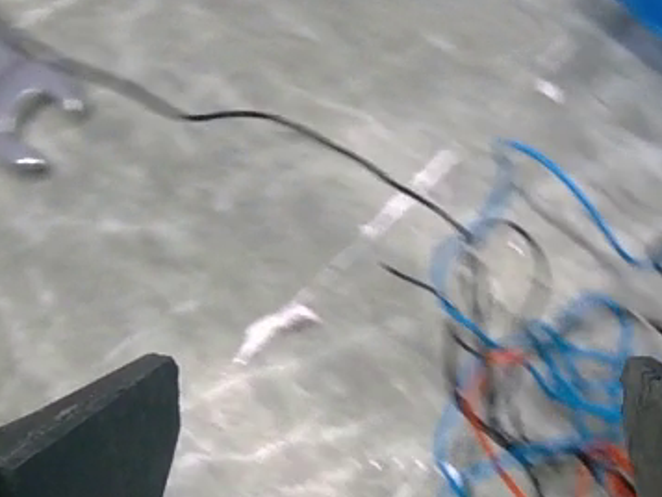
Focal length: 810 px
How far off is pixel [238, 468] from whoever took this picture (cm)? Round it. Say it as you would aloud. Thirty centimetres
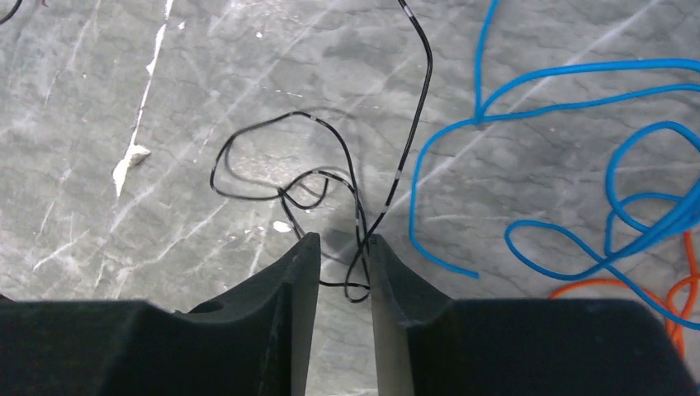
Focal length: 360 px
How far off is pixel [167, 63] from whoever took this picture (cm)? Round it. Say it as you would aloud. Sixteen centimetres
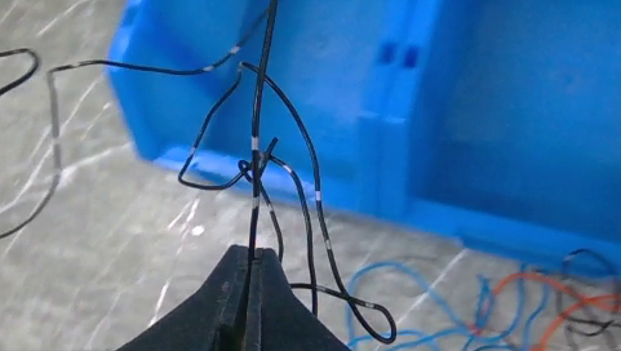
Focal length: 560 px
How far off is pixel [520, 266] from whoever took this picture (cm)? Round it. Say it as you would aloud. Thirty-three centimetres
